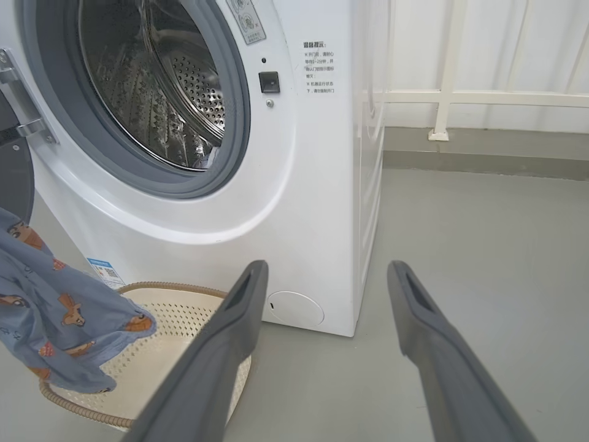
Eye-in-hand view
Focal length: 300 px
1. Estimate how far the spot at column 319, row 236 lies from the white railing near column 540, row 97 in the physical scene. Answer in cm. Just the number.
92.2
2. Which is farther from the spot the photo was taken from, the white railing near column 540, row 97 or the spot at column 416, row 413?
white railing near column 540, row 97
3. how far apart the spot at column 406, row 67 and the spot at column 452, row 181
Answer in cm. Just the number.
39.1
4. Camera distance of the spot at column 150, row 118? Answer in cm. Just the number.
66.0
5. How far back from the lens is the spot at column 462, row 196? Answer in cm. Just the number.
82.7
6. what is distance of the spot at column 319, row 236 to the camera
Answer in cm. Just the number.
39.8
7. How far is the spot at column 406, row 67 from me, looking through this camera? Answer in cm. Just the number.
92.5
